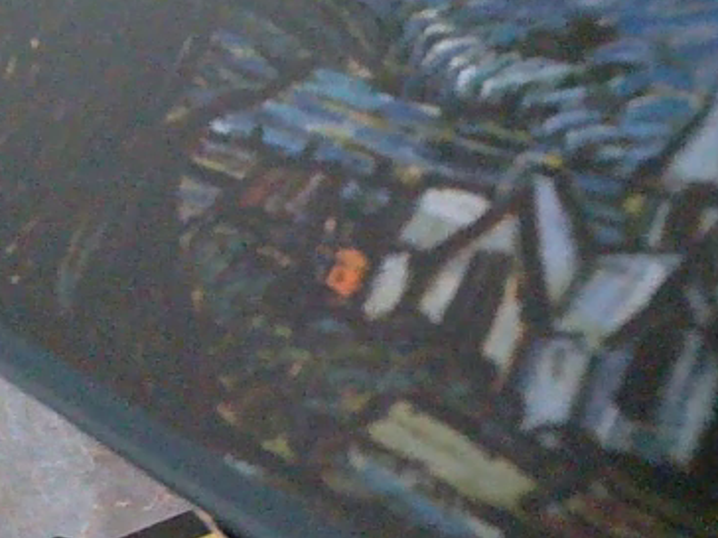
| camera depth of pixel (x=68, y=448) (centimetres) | 39 |
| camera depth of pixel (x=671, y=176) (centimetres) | 6 |
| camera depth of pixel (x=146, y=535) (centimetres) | 14 |
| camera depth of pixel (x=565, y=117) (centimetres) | 6 |
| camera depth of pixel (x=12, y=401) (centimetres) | 41 |
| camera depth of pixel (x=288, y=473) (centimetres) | 6 |
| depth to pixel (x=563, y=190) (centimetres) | 6 |
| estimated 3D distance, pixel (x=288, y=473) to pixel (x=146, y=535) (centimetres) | 9 |
